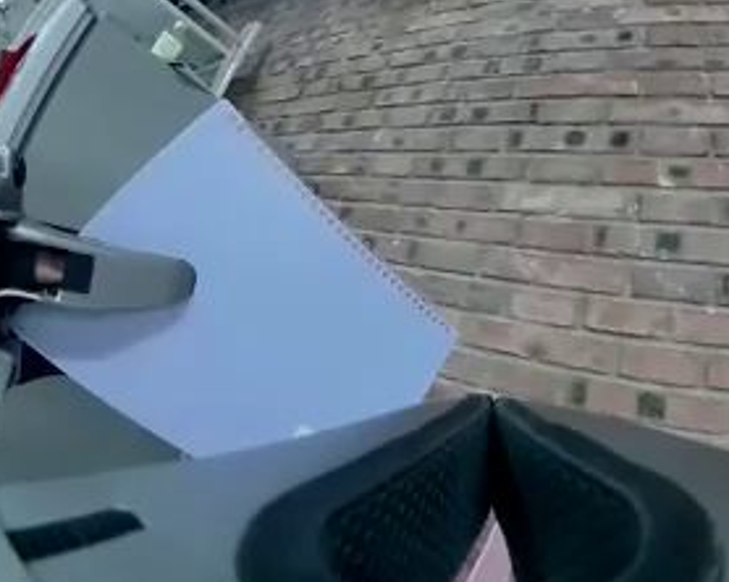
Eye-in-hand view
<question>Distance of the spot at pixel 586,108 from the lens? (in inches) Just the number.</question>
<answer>22.2</answer>
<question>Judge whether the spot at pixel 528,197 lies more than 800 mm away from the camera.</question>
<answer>no</answer>
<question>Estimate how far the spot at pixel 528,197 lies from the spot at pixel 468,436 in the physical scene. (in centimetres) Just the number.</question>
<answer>59.4</answer>
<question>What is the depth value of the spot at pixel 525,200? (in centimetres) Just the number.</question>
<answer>60.9</answer>
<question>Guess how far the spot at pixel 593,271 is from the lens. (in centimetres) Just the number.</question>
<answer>52.2</answer>
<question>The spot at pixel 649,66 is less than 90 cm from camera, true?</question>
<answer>yes</answer>
